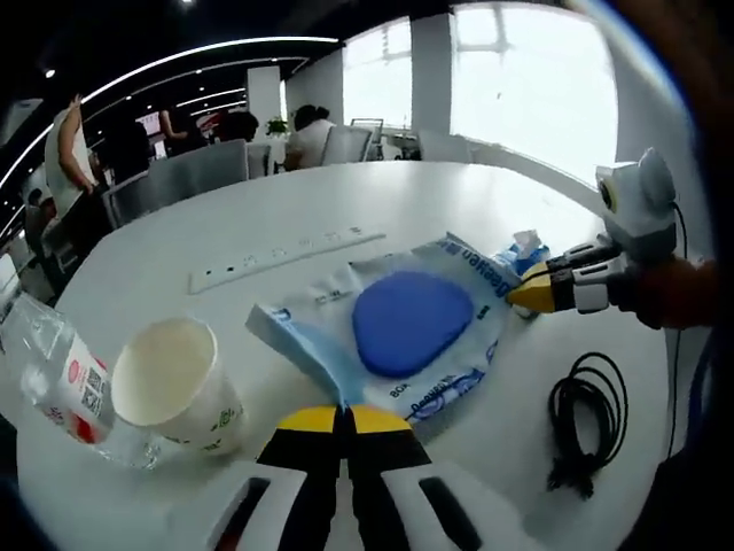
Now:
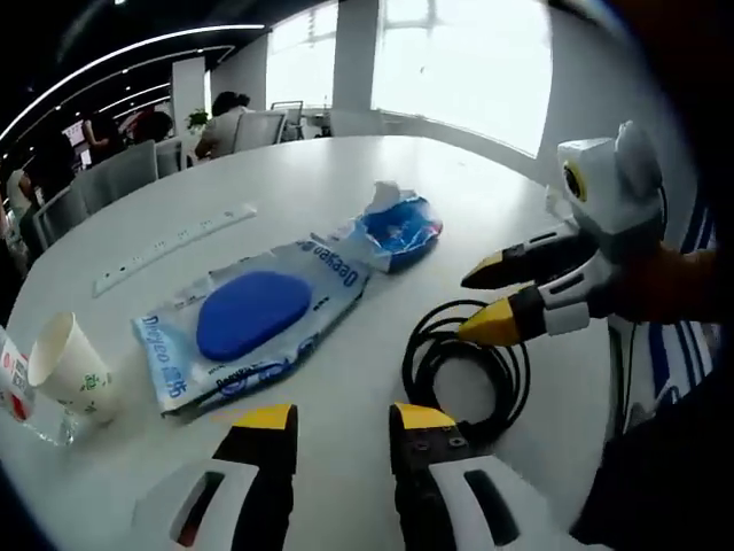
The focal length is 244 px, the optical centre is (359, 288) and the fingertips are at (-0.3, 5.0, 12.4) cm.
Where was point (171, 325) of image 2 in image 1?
[313, 325]
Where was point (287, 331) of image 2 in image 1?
[461, 343]
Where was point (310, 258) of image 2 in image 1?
[459, 263]
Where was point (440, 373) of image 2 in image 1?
[573, 410]
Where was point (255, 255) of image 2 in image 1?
[396, 253]
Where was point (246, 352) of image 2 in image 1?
[423, 367]
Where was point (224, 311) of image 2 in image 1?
[384, 315]
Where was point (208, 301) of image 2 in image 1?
[359, 302]
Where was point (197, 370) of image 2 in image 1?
[372, 391]
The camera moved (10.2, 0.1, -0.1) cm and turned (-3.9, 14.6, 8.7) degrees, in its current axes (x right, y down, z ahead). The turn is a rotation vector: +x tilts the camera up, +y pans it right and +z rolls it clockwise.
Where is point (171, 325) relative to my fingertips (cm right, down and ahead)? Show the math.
Same point in image 1: (313, 325)
Lens distortion: too large to triangulate
Depth by eye ≈ 16.9 cm
Right of the camera ≈ -16.9 cm
Down from the camera ≈ 3.3 cm
Offset = (right, down, depth) - fingertips = (-16.9, 3.3, 16.9) - (-0.3, 5.0, 12.4) = (-16.6, -1.7, 4.5) cm
Is that point where the fingertips would close? no
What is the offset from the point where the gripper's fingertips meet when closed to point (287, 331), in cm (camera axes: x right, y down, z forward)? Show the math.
Same point in image 1: (461, 343)
Lens distortion: too large to triangulate
Depth by eye ≈ 18.7 cm
Right of the camera ≈ -5.8 cm
Down from the camera ≈ 3.4 cm
Offset = (right, down, depth) - fingertips = (-5.8, 3.4, 18.7) - (-0.3, 5.0, 12.4) = (-5.5, -1.6, 6.3) cm
Is that point where the fingertips would close? no
